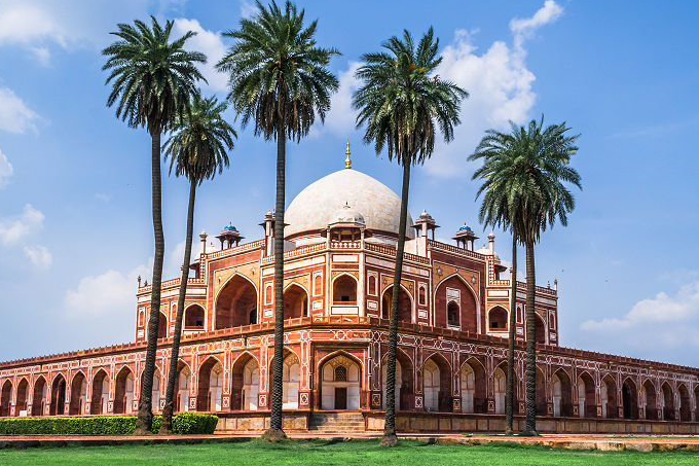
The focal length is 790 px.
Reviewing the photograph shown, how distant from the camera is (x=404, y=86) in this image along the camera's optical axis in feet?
98.7

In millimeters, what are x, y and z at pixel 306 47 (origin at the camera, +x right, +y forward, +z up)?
(-1593, 29646, 6909)

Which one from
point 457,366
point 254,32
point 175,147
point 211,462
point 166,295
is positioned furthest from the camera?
point 166,295

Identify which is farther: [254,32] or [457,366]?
[457,366]

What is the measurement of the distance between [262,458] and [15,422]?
30.5 m

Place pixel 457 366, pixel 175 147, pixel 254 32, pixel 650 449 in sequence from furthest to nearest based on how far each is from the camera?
pixel 457 366 → pixel 175 147 → pixel 254 32 → pixel 650 449

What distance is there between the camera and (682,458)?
1821 cm

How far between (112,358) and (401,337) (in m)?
22.8

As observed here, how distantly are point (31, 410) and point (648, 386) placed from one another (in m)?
47.1

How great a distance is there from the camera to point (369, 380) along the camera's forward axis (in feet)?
132

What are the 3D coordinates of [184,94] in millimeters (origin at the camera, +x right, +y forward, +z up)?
(-6716, 32297, 5649)

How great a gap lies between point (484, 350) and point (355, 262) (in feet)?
31.5

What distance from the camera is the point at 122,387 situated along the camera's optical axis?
5427 centimetres

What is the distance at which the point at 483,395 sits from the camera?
1823 inches

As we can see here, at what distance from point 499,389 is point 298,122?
25.9m

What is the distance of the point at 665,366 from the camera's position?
6166cm

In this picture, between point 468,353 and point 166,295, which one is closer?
point 468,353

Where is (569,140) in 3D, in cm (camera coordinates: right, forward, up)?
(1037, 3733, 435)

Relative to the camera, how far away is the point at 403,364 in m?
42.8

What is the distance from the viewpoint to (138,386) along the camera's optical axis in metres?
51.5

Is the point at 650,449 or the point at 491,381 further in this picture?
the point at 491,381

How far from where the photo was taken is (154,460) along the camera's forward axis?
17.9 m

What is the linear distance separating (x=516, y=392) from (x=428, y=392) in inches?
235
